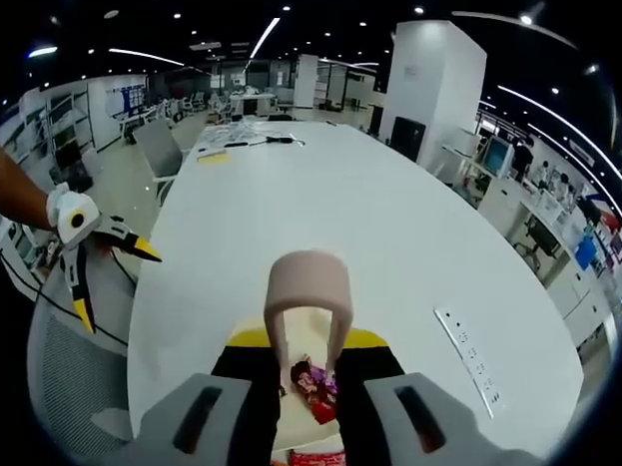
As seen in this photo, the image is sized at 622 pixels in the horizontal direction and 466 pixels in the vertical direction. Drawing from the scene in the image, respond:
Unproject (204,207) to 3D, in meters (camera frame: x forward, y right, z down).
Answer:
(0.539, -0.300, -0.074)

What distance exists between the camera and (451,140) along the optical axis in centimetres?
230.7

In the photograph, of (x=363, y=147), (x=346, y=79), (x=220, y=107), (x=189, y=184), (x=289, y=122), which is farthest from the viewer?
(x=346, y=79)

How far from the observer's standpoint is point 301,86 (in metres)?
5.364

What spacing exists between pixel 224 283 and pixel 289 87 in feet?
23.223

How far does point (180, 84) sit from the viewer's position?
4.654 metres

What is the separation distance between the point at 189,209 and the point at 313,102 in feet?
21.744

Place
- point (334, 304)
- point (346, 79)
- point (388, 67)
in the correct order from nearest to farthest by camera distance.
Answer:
point (334, 304) → point (388, 67) → point (346, 79)

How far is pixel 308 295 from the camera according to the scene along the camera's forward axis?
59 millimetres

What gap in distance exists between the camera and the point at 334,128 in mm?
1488

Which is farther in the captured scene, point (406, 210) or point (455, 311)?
point (406, 210)

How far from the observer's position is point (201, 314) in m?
0.307

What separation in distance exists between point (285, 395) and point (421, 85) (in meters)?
3.193

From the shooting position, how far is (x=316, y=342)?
0.292m

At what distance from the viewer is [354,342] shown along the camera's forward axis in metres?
0.085

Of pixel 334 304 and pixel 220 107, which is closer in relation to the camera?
pixel 334 304

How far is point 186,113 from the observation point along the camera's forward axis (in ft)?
17.457

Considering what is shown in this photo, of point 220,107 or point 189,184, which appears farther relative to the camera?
point 220,107

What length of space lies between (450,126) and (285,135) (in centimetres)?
246.1

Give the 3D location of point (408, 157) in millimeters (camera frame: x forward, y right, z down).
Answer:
(2416, 1270, -989)

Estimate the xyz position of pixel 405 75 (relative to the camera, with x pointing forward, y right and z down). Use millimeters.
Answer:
(2162, 1356, -2256)

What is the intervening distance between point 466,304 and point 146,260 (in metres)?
0.734

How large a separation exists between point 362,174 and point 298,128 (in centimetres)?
78.6
